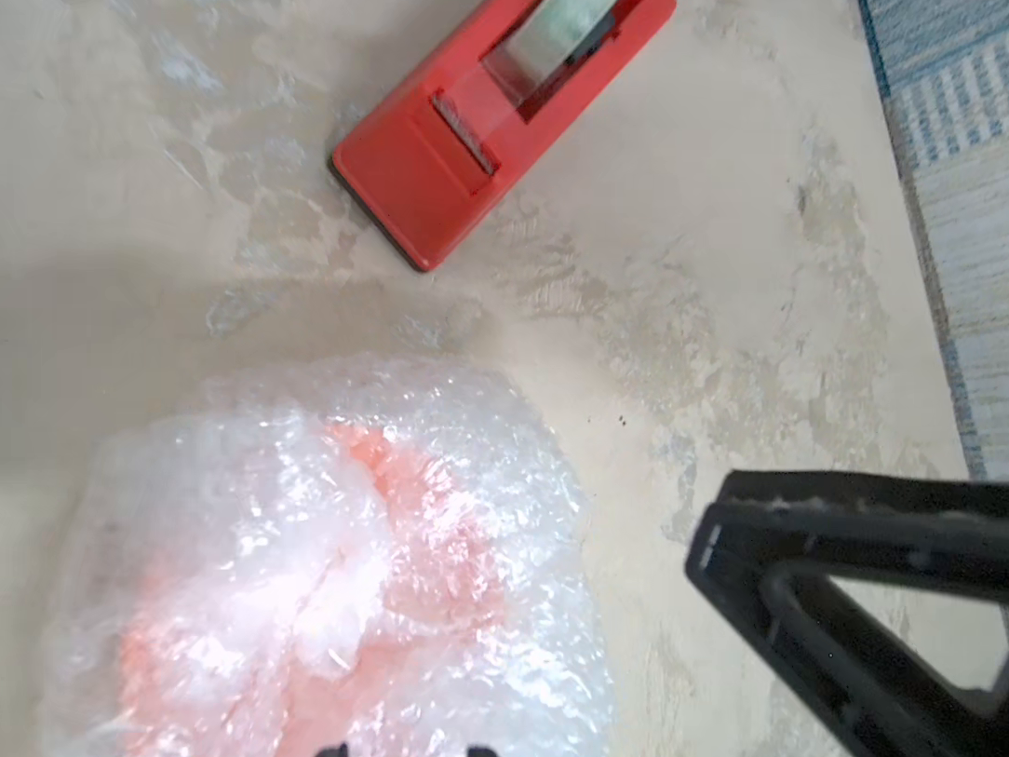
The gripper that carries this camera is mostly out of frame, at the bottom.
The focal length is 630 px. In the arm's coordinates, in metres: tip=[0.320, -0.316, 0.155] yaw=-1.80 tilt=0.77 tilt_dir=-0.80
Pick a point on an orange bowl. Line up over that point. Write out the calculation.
Orange bowl: pixel (386, 466)
Where the gripper would land: (277, 625)
Gap right in the picture ~ 0.031 m
Gap up in the picture ~ 0.040 m
Picture right, in the arm's axes = (cos(yaw), sin(yaw)) = (cos(-1.80), sin(-1.80)) = (-0.227, -0.974)
Picture up, in the arm's axes = (-sin(yaw), cos(yaw)) = (0.974, -0.227)
Move = gap right * picture right + gap up * picture up = 0.031 * (-0.227, -0.974) + 0.040 * (0.974, -0.227) = (0.032, -0.039) m
Goal = tip + move = (0.320, -0.316) + (0.032, -0.039) = (0.352, -0.355) m
Length of the move = sqrt(0.032**2 + (-0.039)**2) = 0.050 m
Already lined up (within 0.02 m)? 0.050 >= 0.02, so no
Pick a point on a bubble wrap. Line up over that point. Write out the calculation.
Bubble wrap: pixel (477, 626)
Where the gripper would land: (277, 625)
Gap right in the picture ~ 0.060 m
Gap up in the picture ~ -0.005 m
Picture right, in the arm's axes = (cos(yaw), sin(yaw)) = (cos(-1.80), sin(-1.80)) = (-0.227, -0.974)
Picture up, in the arm's axes = (-sin(yaw), cos(yaw)) = (0.974, -0.227)
Move = gap right * picture right + gap up * picture up = 0.060 * (-0.227, -0.974) + (-0.005) * (0.974, -0.227) = (-0.018, -0.057) m
Goal = tip + move = (0.320, -0.316) + (-0.018, -0.057) = (0.302, -0.373) m
Length of the move = sqrt((-0.018)**2 + (-0.057)**2) = 0.060 m
Already lined up (within 0.02 m)? 0.060 >= 0.02, so no
